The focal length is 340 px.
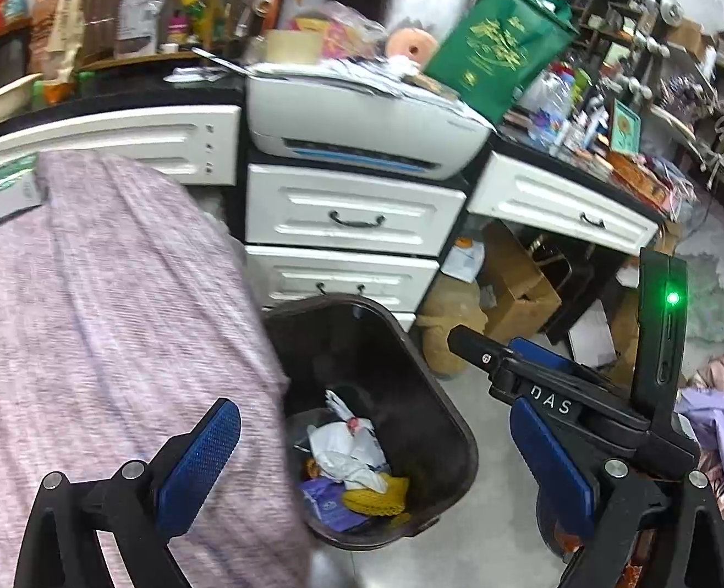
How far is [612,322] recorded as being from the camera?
4.600 ft

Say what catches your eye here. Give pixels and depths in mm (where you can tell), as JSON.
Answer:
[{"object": "green-and-white box", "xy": [3, 194]}, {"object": "printer", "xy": [362, 123], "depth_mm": 486}, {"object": "purple-clothed table", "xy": [72, 319]}, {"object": "dark brown trash bin", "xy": [444, 417], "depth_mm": 373}]

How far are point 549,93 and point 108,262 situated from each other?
85.2cm

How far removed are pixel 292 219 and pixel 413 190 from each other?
24.2 cm

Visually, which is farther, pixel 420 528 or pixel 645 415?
pixel 420 528

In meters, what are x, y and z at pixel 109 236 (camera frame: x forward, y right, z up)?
(0.213, -0.203, 0.047)

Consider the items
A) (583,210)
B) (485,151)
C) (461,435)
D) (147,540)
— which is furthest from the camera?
(583,210)

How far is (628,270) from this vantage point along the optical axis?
1.08 metres

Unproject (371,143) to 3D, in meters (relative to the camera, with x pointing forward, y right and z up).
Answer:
(0.522, 0.013, 0.250)

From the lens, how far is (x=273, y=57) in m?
0.45

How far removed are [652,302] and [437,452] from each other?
13.38 inches

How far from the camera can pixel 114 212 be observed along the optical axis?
23.3cm

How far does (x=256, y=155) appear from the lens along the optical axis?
1.777 feet

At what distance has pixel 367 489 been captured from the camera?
447 mm

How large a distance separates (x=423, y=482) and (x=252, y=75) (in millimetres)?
647

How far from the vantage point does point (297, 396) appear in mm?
573

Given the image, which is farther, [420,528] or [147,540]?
[420,528]

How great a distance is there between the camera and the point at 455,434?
359 millimetres
